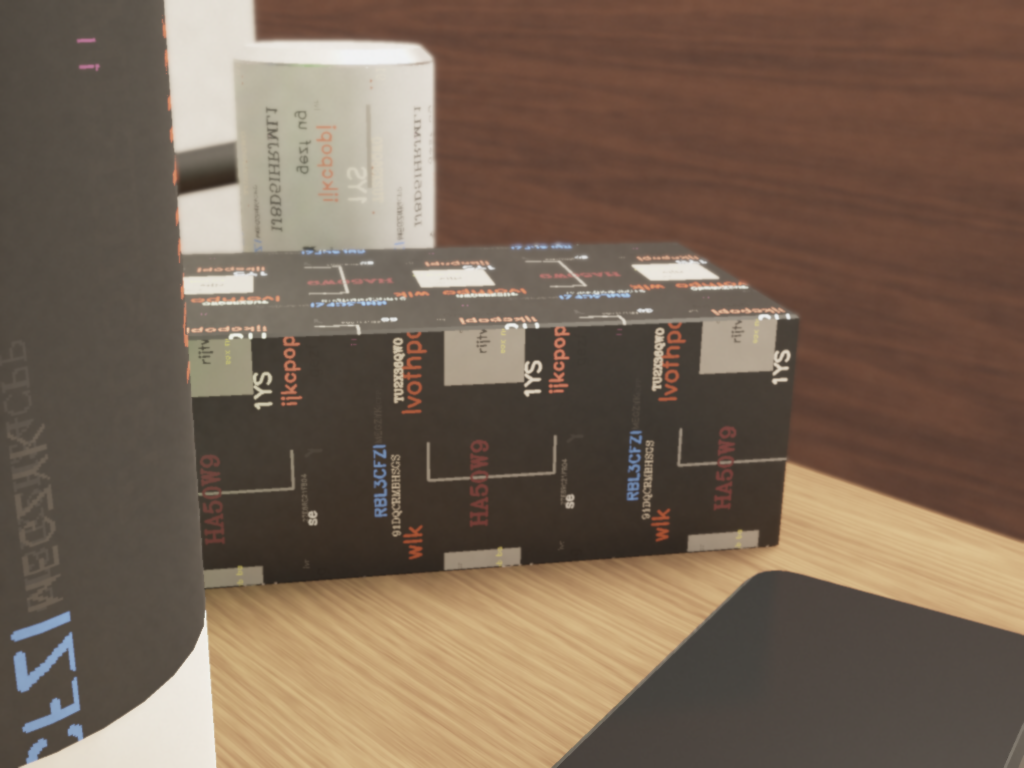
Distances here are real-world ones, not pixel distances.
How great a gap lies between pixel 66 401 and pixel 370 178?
241 mm

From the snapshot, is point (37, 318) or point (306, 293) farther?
point (306, 293)

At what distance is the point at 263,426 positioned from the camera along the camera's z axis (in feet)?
0.939

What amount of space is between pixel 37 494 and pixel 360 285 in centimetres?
17.7

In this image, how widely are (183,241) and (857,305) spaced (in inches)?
112.91

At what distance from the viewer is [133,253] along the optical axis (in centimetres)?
16.4

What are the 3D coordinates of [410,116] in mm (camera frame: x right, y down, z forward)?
(-33, -86, 391)

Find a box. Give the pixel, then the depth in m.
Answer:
(481, 408), 0.296 m

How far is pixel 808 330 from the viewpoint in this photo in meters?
0.730

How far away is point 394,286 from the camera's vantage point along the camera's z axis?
32.6 centimetres

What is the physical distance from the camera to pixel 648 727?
23.0cm

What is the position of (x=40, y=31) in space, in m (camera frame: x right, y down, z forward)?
(-0.056, -0.042, 0.143)

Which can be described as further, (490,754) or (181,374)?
(490,754)

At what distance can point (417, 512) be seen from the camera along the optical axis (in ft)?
0.986

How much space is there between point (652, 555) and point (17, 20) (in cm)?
21.9

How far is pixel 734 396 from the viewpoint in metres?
0.308

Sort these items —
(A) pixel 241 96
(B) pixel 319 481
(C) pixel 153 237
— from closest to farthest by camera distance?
(C) pixel 153 237 → (B) pixel 319 481 → (A) pixel 241 96

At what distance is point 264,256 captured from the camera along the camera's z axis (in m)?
0.360
